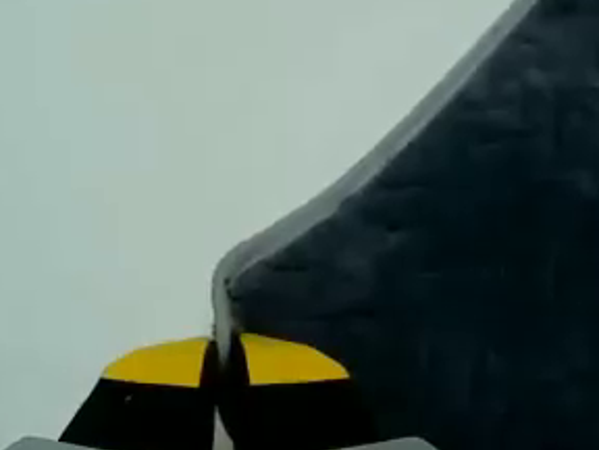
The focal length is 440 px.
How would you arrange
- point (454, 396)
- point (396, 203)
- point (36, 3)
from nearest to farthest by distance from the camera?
point (454, 396) → point (396, 203) → point (36, 3)

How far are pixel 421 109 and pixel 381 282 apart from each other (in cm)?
6.9

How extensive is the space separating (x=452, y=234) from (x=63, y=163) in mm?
170

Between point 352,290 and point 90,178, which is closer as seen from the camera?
point 352,290

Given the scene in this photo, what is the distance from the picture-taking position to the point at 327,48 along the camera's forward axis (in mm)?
181

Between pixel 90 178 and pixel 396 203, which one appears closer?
pixel 396 203

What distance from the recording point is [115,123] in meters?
0.187

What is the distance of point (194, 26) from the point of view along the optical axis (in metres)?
0.201

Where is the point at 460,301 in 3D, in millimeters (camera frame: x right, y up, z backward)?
(52, -25, -133)

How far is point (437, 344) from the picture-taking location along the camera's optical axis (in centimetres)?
13.0

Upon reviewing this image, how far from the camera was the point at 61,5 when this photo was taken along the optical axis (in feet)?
0.764

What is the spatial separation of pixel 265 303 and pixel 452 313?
6.0cm

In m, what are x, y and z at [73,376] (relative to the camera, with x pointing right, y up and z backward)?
(-0.083, -0.063, -0.149)

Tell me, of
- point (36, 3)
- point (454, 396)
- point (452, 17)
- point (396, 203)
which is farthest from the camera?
point (36, 3)

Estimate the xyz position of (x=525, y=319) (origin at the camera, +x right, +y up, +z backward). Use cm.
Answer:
(7.3, -3.3, -12.8)

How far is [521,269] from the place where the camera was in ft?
0.435

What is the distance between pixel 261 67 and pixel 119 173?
78 mm

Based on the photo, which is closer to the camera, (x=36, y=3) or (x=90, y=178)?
(x=90, y=178)

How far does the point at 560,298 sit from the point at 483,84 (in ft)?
0.286

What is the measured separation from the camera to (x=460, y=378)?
0.412 feet

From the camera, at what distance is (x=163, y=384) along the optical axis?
0.280 feet

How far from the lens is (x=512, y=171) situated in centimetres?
14.4

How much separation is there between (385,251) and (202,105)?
100mm
